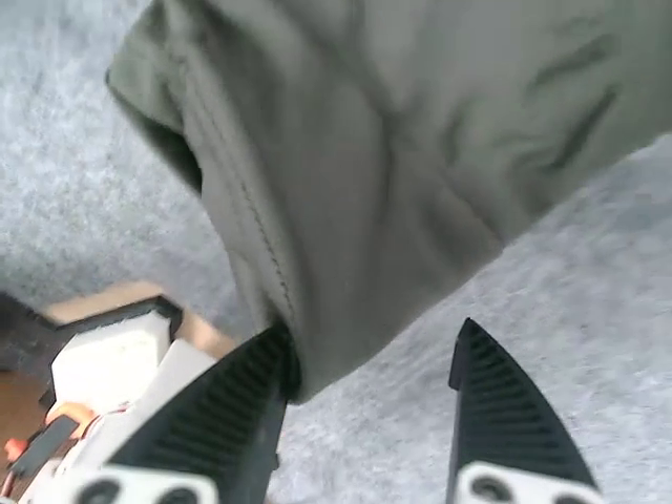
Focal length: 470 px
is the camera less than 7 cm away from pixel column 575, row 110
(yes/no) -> no
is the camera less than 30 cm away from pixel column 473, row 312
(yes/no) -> yes
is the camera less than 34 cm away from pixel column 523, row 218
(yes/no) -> yes
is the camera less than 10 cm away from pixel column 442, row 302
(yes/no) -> no
